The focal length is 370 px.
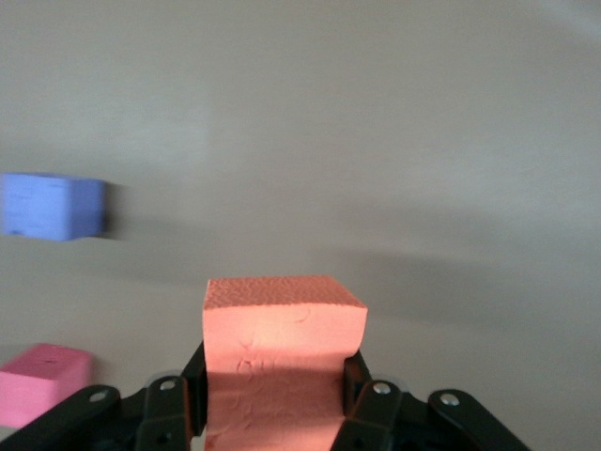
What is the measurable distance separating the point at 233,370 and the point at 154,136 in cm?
32.0

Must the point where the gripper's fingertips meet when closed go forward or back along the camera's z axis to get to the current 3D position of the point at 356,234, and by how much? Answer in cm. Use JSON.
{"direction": "forward", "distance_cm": 23.1}

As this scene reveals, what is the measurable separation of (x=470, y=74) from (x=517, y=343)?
0.986 feet

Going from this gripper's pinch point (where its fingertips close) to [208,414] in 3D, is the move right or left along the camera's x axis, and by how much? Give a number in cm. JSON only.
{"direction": "left", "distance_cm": 2.4}

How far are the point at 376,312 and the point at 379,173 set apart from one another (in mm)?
154

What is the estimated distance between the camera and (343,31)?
365 millimetres

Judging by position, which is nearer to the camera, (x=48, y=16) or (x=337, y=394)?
(x=337, y=394)

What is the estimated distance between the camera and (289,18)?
0.363m

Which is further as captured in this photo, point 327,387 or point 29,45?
point 29,45

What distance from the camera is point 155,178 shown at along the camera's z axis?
388 millimetres

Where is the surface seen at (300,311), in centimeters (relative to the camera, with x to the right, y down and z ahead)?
(-0.1, 2.9, 13.1)

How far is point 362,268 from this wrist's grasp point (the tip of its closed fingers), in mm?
249

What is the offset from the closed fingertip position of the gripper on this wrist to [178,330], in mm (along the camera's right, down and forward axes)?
(-131, 52, 248)

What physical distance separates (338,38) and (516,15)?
0.589 ft

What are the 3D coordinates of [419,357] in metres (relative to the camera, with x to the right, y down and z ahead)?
(0.133, 0.147, 0.415)

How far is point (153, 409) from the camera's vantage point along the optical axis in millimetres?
101

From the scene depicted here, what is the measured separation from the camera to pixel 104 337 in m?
0.415

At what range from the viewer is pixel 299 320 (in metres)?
0.131

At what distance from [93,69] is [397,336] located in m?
0.434

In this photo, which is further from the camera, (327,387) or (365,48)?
(365,48)

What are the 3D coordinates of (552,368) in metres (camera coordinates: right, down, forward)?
(0.287, 0.161, 0.416)

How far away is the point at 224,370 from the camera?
0.423 feet

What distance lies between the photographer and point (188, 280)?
1.326 feet

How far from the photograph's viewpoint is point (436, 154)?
0.382 m

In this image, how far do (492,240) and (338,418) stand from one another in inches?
12.80
